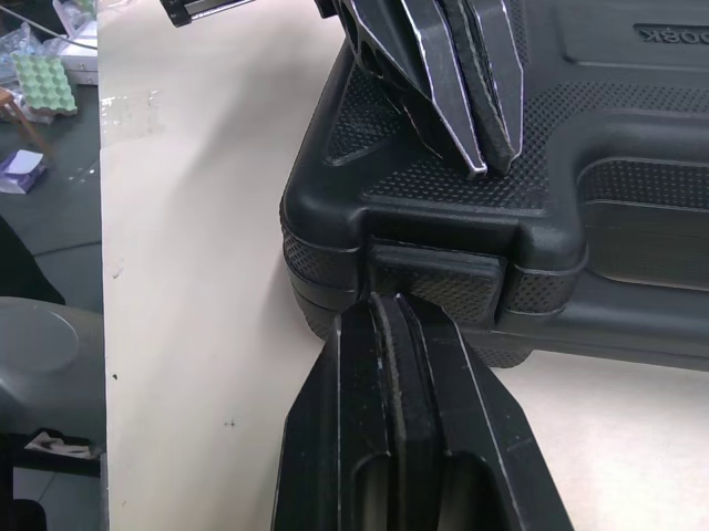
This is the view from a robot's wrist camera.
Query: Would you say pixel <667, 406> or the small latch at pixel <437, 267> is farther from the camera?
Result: Pixel <667, 406>.
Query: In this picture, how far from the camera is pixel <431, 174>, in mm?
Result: Roughly 95mm.
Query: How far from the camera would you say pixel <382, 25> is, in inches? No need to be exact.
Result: Roughly 4in.
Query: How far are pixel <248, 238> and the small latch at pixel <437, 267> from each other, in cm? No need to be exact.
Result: Roughly 9cm.
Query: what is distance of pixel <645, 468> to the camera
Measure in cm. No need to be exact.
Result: Roughly 11cm.
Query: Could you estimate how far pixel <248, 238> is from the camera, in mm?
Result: Roughly 165mm.
